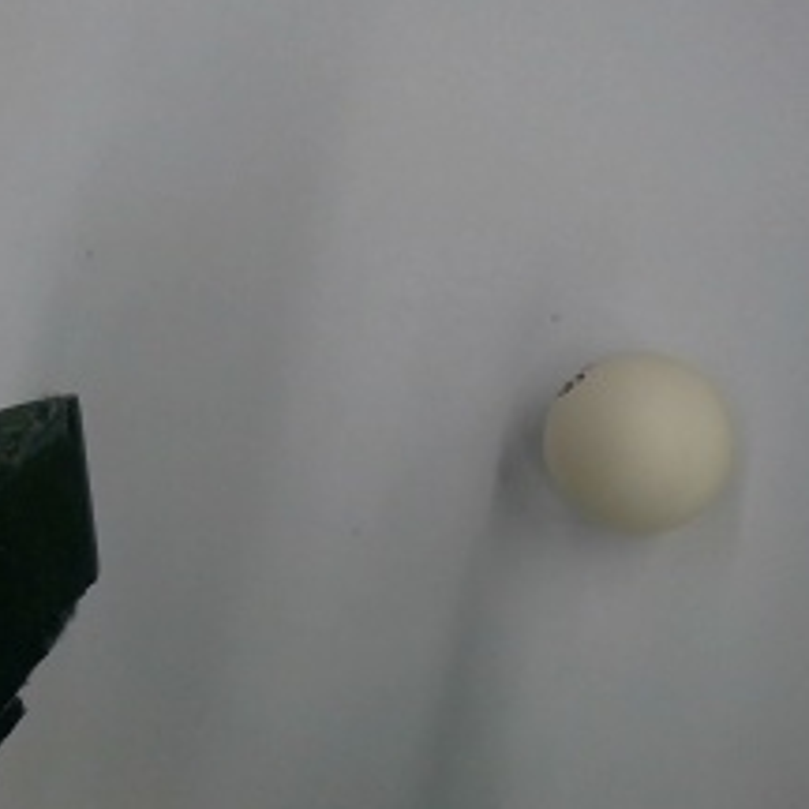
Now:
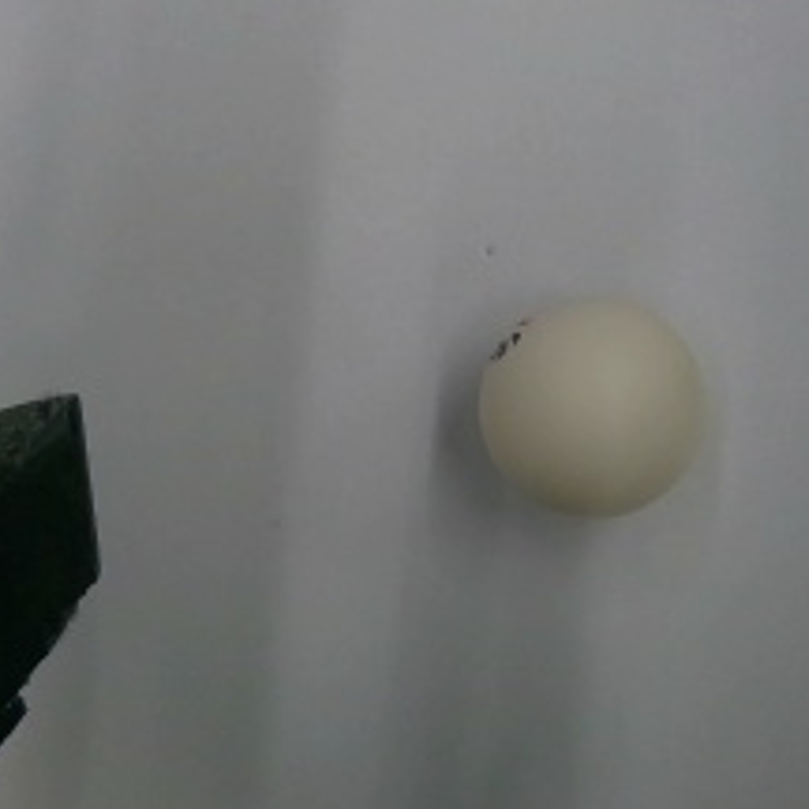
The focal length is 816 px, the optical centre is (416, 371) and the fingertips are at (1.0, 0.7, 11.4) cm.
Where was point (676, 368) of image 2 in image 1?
[711, 413]
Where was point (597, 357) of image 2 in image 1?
[644, 398]
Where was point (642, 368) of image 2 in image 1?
[682, 410]
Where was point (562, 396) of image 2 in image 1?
[611, 428]
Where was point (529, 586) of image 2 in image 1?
[570, 598]
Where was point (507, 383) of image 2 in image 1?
[569, 414]
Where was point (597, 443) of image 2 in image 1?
[639, 467]
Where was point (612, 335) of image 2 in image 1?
[658, 382]
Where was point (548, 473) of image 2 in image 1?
[602, 484]
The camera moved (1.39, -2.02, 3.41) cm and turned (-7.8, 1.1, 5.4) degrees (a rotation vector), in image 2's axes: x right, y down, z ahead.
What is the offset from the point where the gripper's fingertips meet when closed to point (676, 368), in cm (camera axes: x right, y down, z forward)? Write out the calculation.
Match in image 1: (711, 413)
Lens distortion: small
Without the rotation = (711, 413) rotated by (7.8, -1.1, -5.4) degrees = (692, 275)
Shift in y = 275 - 368 = -93 px
Pixels from centre = 275 - 371 = -96 px
Depth = (focal length * move down - pixels from centre * move ahead) / shift = (816 * (-2.02) - (-96) * 3.41) / (-93) = (-1648.32 - (-327.36)) / (-93) = -1320.96 / (-93) = 14.2 cm
Right of the camera = (x - centre x) * depth / focal length = (676 - 416) * 14.2 / 816 = 4.5 cm
Down from the camera = (y - centre y) * depth / focal length = (368 - 371) * 14.2 / 816 = -0.1 cm
From the fingertips = (right, down, depth) - fingertips = (4.5, -0.1, 14.2) - (1.0, 0.7, 11.4) = (3.5, -0.8, 2.8) cm
If I closed now, would that point be between the fingertips? no
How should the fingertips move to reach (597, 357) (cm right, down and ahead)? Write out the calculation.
Match in image 1: (644, 398)
Lens distortion: small
Without the rotation = (644, 398) rotated by (7.8, -1.1, -5.4) degrees = (625, 266)
Shift in y = 266 - 357 = -91 px
Pixels from centre = 266 - 371 = -105 px
Depth = (focal length * move down - pixels from centre * move ahead) / shift = (816 * (-2.02) - (-105) * 3.41) / (-91) = (-1648.32 - (-358.05)) / (-91) = -1290.27 / (-91) = 14.2 cm
Right of the camera = (x - centre x) * depth / focal length = (597 - 416) * 14.2 / 816 = 3.1 cm
Down from the camera = (y - centre y) * depth / focal length = (357 - 371) * 14.2 / 816 = -0.2 cm
From the fingertips = (right, down, depth) - fingertips = (3.1, -0.2, 14.2) - (1.0, 0.7, 11.4) = (2.1, -0.9, 2.8) cm
If I closed now, would that point be between the fingertips? no
